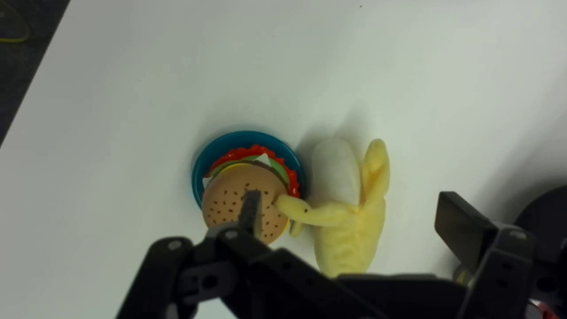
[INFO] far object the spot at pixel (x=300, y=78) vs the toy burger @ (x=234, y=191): spot at pixel (x=300, y=78)
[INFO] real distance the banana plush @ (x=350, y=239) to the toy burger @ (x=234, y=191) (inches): 3.8
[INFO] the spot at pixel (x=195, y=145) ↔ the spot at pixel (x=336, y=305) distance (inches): 9.1
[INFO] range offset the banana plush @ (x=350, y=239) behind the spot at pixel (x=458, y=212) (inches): 4.5
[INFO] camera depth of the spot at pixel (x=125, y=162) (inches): 11.3
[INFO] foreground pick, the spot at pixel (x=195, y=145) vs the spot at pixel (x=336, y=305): spot at pixel (x=336, y=305)
